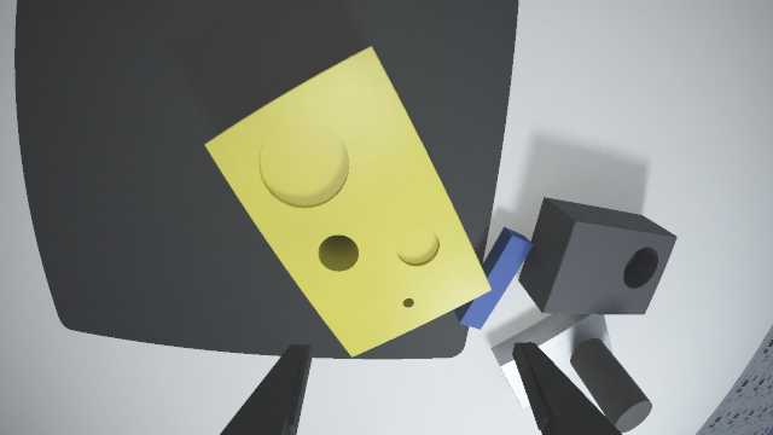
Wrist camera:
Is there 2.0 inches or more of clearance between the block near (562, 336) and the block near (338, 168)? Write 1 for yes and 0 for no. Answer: 1
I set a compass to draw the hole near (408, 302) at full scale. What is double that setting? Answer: 0.2 inches.
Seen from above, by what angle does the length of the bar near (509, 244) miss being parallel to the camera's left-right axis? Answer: 65 deg.
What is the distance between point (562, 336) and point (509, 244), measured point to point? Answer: 3.4 inches.
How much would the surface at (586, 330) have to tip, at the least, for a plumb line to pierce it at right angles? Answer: 0 deg.
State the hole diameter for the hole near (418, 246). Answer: 0.8 inches.
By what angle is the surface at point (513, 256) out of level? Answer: 0 deg.
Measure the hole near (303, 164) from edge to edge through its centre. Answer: 1.6 inches.
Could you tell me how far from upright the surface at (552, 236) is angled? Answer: 0 deg.
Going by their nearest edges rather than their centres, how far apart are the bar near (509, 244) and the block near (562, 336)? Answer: 1.3 inches.
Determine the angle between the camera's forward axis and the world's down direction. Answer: 22 deg.
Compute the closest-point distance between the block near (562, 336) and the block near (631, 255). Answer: 0.2 inches.
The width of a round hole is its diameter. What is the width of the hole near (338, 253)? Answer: 0.8 inches.
